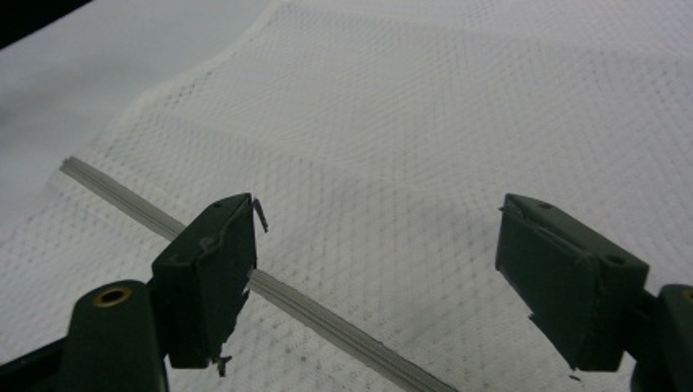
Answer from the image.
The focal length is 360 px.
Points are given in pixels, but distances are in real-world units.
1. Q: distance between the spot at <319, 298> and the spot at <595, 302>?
4.5in
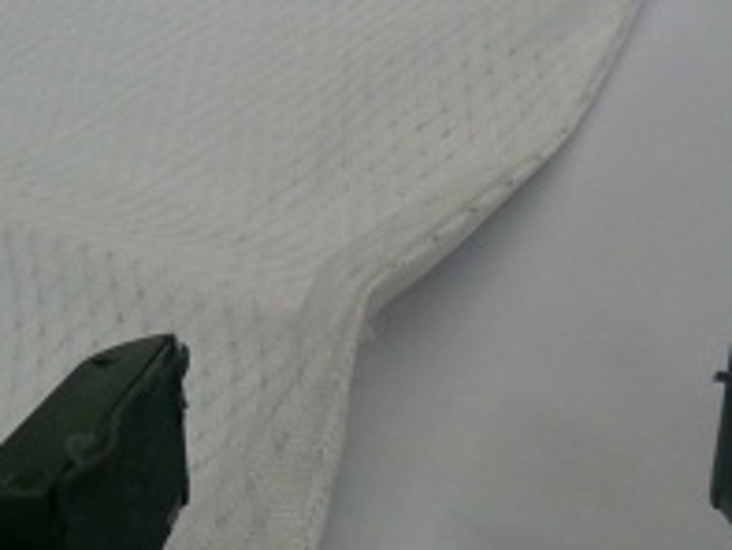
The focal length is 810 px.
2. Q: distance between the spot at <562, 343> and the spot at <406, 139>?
2.8in
